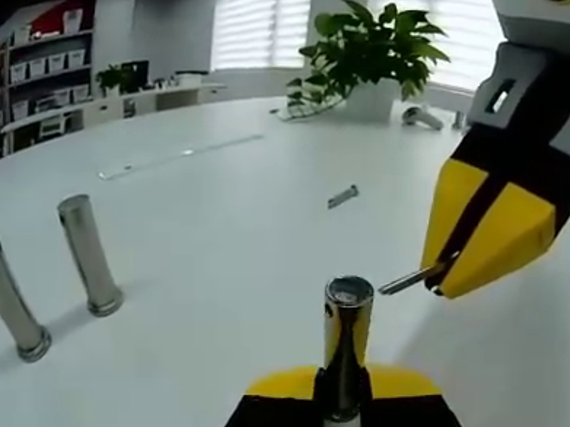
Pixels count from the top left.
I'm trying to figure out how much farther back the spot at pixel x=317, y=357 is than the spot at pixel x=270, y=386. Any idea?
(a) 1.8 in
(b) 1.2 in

a

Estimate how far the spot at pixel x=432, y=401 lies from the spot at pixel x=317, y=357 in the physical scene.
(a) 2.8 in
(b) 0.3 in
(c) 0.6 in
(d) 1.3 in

a

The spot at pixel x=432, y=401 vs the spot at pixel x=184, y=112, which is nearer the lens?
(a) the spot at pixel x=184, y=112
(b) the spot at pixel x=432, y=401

b

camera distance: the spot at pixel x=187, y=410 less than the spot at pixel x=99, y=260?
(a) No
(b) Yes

b

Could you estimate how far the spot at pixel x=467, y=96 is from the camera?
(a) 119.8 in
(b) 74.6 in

b

